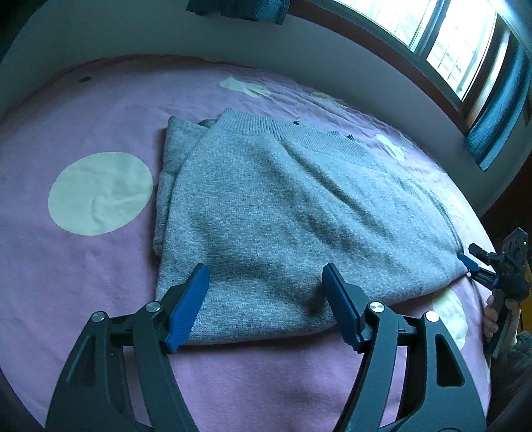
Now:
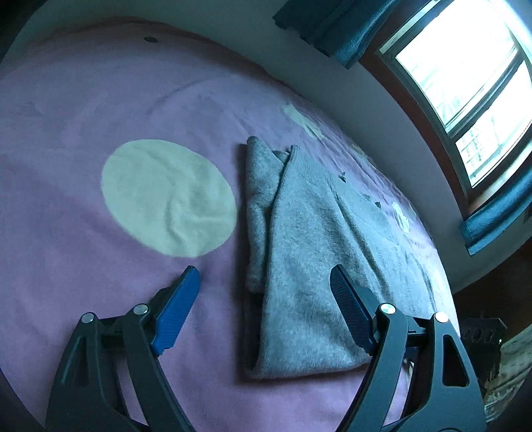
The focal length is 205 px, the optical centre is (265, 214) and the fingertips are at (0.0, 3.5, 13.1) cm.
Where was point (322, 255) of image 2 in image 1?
[253, 199]
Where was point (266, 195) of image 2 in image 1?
[175, 161]
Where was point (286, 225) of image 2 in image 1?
[198, 181]
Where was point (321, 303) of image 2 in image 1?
[244, 255]
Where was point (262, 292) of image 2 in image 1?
[161, 253]
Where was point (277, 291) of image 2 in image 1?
[176, 252]
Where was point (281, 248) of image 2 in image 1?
[185, 207]
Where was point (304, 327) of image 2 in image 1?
[223, 287]
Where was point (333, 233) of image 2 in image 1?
[270, 172]
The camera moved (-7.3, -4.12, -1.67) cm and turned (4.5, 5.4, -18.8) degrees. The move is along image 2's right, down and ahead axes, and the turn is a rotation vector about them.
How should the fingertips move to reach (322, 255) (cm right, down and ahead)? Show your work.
In image 1: (253, 199)
Lens distortion: small
Corrected for the turn = (253, 199) rotated by (-4.5, -5.4, 18.8) degrees = (237, 209)
Shift in x = 237 - 322 = -85 px
Pixels from centre = 237 - 265 = -28 px
Depth = (focal length * move right - pixels from centre * move ahead) / shift = (205 * (-7.3) - (-28) * (-1.67)) / (-85) = (-1496.5 - 46.76) / (-85) = -1543.26 / (-85) = 18.2 cm
Right of the camera: about 5.2 cm
Down from the camera: about 3.7 cm
From the fingertips = (right, down, depth) - fingertips = (5.2, 3.7, 18.2) - (0.0, 3.5, 13.1) = (5.2, 0.2, 5.1) cm
Would closing now pinch that exact spot? no
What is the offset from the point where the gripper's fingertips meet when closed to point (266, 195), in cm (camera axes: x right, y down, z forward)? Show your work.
In image 1: (175, 161)
Lens distortion: small
Corrected for the turn = (175, 161) rotated by (-4.5, -5.4, 18.8) degrees = (174, 146)
Shift in x = 174 - 266 = -92 px
Pixels from centre = 174 - 265 = -91 px
Depth = (focal length * move right - pixels from centre * move ahead) / shift = (205 * (-7.3) - (-91) * (-1.67)) / (-92) = (-1496.5 - 151.97) / (-92) = -1648.47 / (-92) = 17.9 cm
Right of the camera = (x - centre x) * depth / focal length = (266 - 265) * 17.9 / 205 = 0.1 cm
Down from the camera = (y - centre y) * depth / focal length = (195 - 214) * 17.9 / 205 = -1.7 cm
From the fingertips = (right, down, depth) - fingertips = (0.1, -1.7, 17.9) - (0.0, 3.5, 13.1) = (0.1, -5.2, 4.8) cm
Would closing now pinch that exact spot? no
